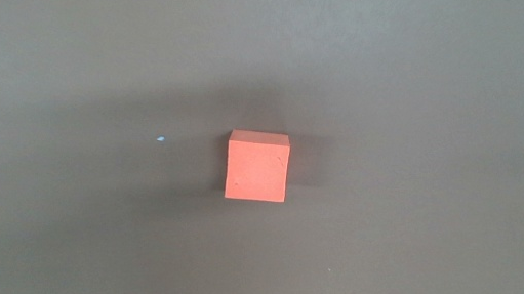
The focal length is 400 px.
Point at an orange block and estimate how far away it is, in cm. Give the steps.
Pixel: (257, 166)
Edges: (226, 163), (288, 169)
Size in pixels = sqrt((288 - 226)^2 + (169 - 163)^2) = 62 px
Real size ≈ 6.2 cm
Distance = focal length * real size / size in pixels = 400 * 6.2 / 62 = 40.0 cm
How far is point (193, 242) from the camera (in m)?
0.500
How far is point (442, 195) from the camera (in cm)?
47.8
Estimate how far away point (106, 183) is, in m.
0.473
